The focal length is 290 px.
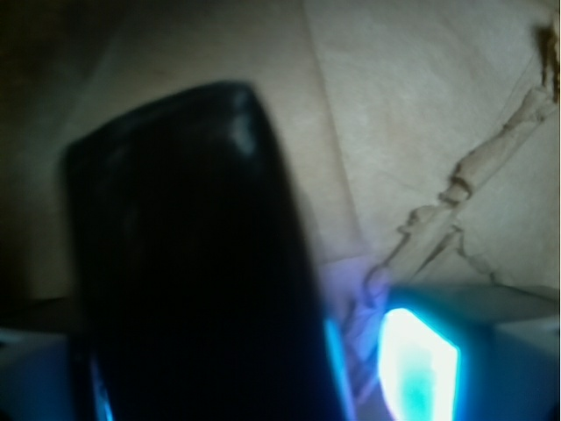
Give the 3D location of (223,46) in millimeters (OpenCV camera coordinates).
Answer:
(-12, -46, 77)

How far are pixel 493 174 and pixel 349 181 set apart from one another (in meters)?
0.041

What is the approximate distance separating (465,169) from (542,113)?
1.21 inches

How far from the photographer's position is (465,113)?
3.00 inches

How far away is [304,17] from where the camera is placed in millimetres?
75

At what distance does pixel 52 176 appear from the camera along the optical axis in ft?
0.261

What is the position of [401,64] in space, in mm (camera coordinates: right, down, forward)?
(37, -41, 76)

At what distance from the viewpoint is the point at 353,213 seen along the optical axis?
0.261 feet

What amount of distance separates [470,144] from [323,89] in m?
0.044

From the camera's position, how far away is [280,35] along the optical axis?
0.076 meters

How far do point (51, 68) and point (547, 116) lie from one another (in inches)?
5.77

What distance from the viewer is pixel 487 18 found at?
0.073 m

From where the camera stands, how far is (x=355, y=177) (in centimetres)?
7.9

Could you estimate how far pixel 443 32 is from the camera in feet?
0.244

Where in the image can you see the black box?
(193, 263)
